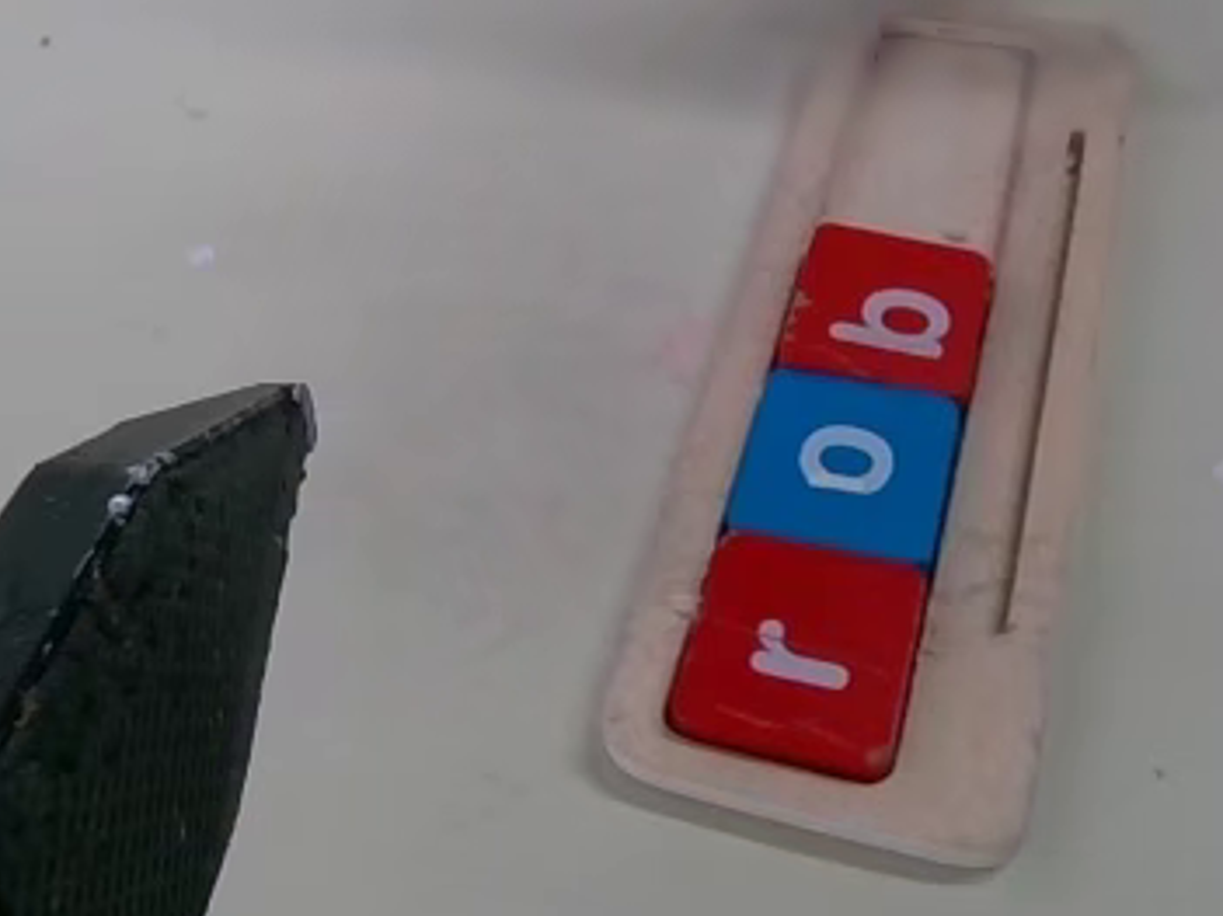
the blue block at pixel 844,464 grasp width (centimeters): 3.0
